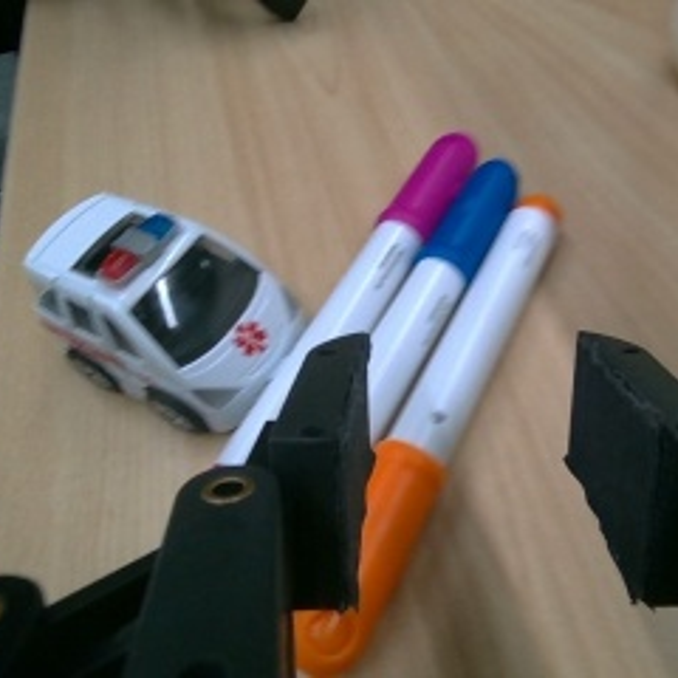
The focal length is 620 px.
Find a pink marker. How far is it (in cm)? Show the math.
Position in the image: (368, 286)
Opposite edges: (334, 294), (374, 321)
Span in pixels = sqrt((374 - 334)**2 + (321 - 294)**2) = 48 px
Physical span ~ 1.3 cm
Depth = focal length * physical span / span in pixels = 620 * 1.3 / 48 = 16.8 cm
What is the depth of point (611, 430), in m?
0.083
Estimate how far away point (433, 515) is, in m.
0.139
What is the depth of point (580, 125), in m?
0.216
